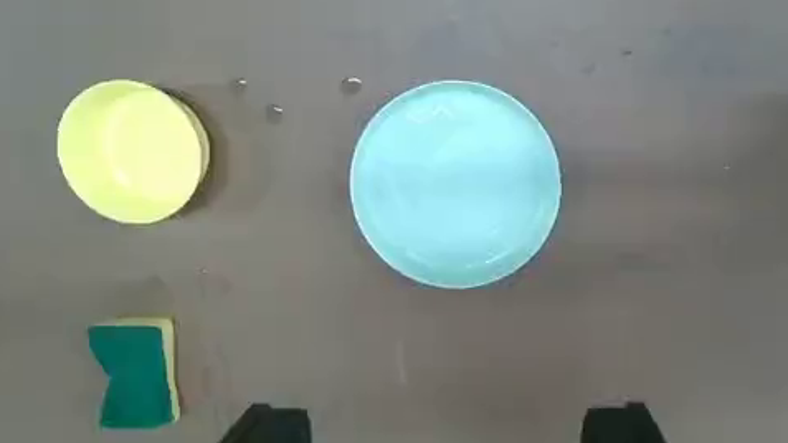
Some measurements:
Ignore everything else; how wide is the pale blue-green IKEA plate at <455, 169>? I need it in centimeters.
18.4 cm
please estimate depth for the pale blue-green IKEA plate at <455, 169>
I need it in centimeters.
57.1 cm
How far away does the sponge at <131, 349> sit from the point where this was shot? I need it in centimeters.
58.6 cm
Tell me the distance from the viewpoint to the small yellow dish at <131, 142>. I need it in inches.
22.1 in
